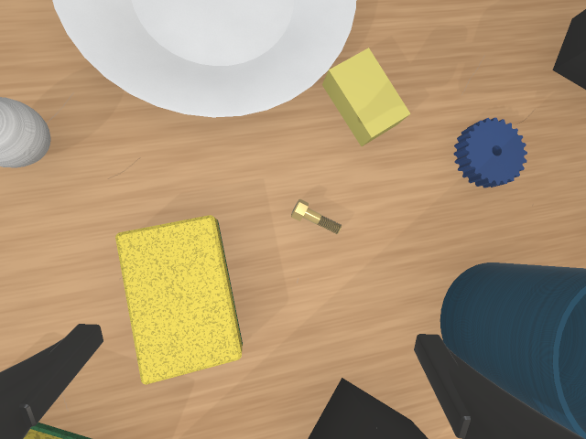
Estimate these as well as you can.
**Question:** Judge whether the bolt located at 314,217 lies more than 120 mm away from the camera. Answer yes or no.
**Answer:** Yes.

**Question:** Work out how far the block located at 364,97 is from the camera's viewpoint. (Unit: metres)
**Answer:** 0.21

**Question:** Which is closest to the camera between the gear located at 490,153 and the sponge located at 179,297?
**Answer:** sponge

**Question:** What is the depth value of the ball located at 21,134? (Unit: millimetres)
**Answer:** 171

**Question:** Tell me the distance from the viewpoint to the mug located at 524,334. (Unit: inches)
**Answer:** 6

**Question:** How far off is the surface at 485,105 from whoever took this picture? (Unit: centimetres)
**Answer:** 25

